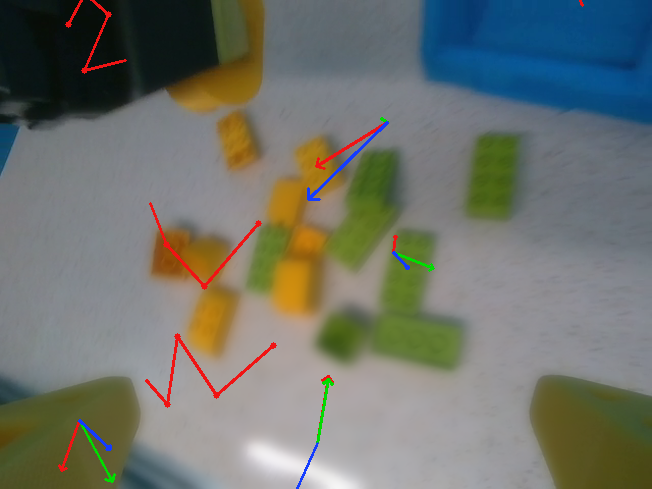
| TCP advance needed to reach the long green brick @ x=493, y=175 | 8.9 inches |
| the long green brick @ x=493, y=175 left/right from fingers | Right: 4.8 inches |
